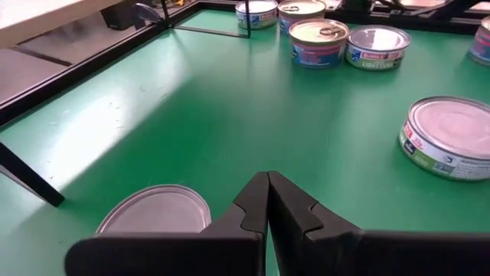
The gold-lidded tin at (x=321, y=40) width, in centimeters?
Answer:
7.5 cm wide.
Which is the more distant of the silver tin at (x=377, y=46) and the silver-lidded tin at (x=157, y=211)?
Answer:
That would be the silver tin.
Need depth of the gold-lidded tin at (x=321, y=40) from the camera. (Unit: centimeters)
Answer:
The camera is 34.3 cm from the gold-lidded tin at (x=321, y=40).
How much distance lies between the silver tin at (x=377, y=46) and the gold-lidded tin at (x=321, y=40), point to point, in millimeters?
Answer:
About 78 mm.
